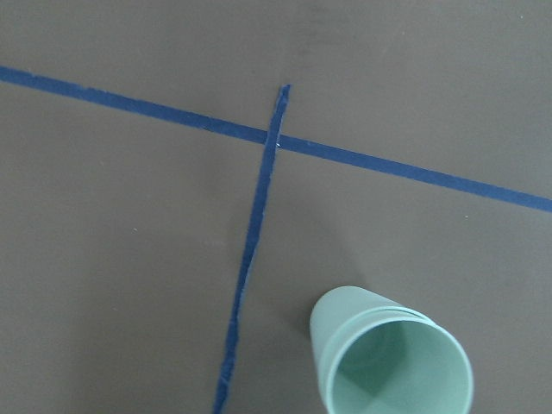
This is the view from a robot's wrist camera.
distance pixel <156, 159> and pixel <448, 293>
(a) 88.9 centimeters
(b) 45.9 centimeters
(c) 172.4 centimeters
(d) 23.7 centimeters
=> (d)
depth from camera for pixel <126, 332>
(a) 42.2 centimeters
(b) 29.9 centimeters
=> (b)
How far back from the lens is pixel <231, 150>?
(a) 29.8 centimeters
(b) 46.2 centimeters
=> (a)
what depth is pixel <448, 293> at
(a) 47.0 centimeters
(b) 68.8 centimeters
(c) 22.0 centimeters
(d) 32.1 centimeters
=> (d)
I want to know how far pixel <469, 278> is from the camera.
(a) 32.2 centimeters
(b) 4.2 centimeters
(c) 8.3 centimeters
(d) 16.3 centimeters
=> (a)
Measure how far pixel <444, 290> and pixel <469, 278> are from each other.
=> 2.2 centimeters.
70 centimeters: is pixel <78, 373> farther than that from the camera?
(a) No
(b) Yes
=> (a)
